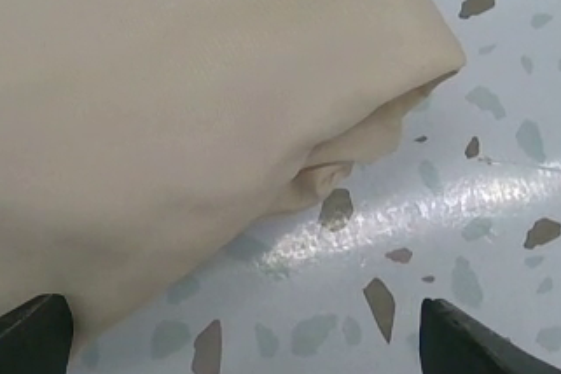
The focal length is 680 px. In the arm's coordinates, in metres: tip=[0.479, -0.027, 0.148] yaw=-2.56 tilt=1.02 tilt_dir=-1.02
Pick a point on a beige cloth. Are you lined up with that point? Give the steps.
Beige cloth: pixel (9, 20)
Going straight down, the gripper lands at: (237, 316)
Gap right in the picture ≈ -0.051 m
Gap up in the picture ≈ 0.061 m
Picture right, in the arm's axes = (cos(yaw), sin(yaw)) = (cos(-2.56), sin(-2.56)) = (-0.836, -0.549)
Picture up, in the arm's axes = (-sin(yaw), cos(yaw)) = (0.549, -0.836)
Move = gap right × picture right + gap up × picture up = -0.051 × (-0.836, -0.549) + 0.061 × (0.549, -0.836) = (0.076, -0.023) m
New position = tip + move = (0.479, -0.027) + (0.076, -0.023) = (0.555, -0.050) m
Distance to move = √(0.076² + (-0.023)²) = 0.079 m
Lined up (within 0.02 m)? 0.079 ≥ 0.02, so no
